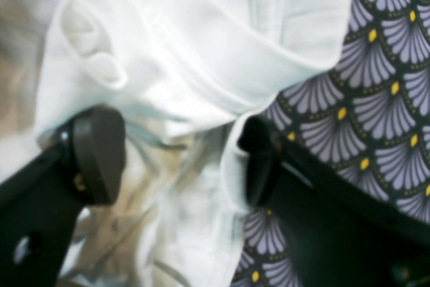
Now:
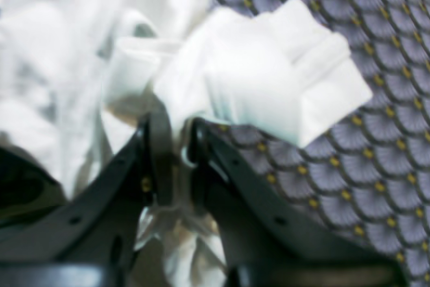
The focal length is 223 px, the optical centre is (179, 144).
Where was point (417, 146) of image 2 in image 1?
[400, 30]
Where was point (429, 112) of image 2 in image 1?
out of view
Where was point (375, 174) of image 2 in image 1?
[335, 94]
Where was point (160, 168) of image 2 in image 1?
moved
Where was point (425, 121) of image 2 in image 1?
out of view
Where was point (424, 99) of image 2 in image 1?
out of view
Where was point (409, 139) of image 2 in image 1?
[386, 20]
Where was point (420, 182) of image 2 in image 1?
[408, 92]
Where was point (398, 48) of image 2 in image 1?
out of view
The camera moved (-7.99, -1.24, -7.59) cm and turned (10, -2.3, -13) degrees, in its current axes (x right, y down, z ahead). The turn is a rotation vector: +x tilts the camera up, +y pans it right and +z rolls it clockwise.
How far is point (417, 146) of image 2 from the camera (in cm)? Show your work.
Same point in image 1: (400, 30)
Lens distortion: too large to triangulate
Depth ≈ 18.3 cm
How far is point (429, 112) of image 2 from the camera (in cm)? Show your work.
Same point in image 1: out of view, so can't triangulate
Depth ≈ 18.4 cm
